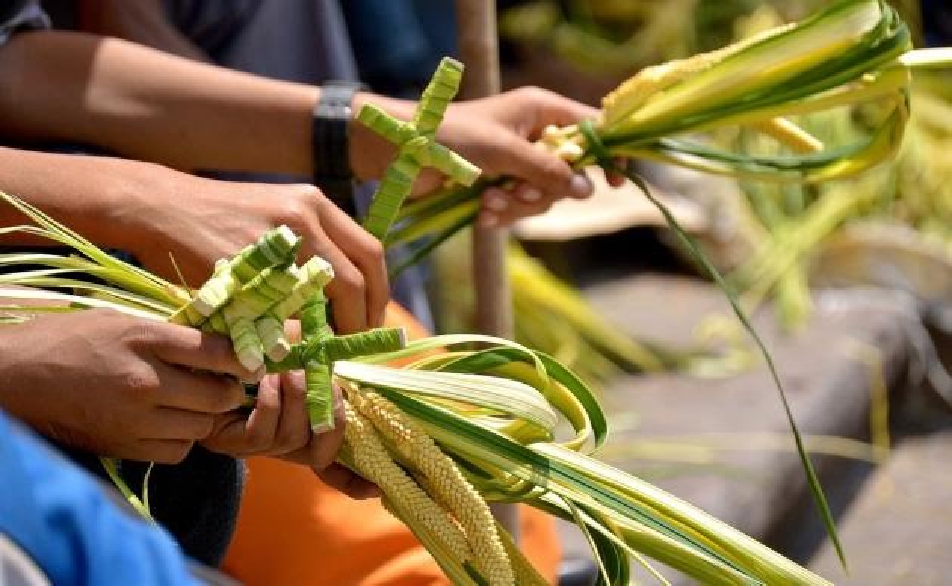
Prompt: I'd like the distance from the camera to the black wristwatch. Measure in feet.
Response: 4.2

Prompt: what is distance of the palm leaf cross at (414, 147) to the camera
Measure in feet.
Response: 3.8

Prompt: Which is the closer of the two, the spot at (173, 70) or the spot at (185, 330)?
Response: spot at (185, 330)

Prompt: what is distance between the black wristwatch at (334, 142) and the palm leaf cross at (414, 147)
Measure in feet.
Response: 0.5

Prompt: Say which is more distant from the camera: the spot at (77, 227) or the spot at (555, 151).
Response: spot at (555, 151)

